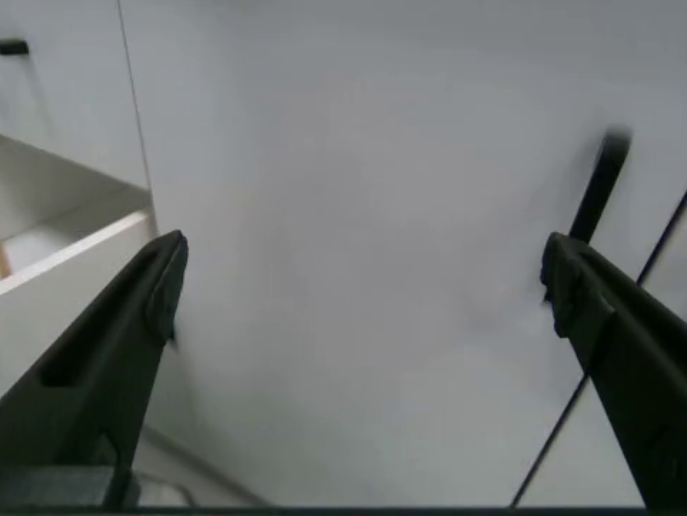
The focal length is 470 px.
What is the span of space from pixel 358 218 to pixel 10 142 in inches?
21.37

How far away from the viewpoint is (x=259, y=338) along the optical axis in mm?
449

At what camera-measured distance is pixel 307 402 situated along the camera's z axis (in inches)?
18.23

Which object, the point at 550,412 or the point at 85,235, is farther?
the point at 85,235

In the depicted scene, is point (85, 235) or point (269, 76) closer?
point (269, 76)

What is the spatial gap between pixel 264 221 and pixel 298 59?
13.0 centimetres

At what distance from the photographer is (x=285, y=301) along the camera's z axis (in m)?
0.40

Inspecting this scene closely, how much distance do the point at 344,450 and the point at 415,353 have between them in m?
0.18

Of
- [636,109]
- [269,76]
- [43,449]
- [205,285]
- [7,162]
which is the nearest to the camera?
[43,449]

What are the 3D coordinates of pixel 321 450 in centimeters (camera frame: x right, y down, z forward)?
(-2.5, 20.7, 49.9)

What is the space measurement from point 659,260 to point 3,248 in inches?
28.80

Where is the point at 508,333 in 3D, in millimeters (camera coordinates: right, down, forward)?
(107, 49, 305)

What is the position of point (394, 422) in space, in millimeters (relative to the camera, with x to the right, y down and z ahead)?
(44, 145, 411)

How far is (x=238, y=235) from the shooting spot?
389 millimetres

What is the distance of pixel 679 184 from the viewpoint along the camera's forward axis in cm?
21.7

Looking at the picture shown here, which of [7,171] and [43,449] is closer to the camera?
[43,449]

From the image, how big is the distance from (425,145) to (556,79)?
7.4 centimetres

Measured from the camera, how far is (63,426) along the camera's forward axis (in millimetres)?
66

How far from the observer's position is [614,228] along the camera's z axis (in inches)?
9.50

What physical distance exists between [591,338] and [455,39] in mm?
182

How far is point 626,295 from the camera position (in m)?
0.10

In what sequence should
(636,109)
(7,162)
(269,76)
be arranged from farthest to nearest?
1. (7,162)
2. (269,76)
3. (636,109)

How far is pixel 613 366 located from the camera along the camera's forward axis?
0.09m
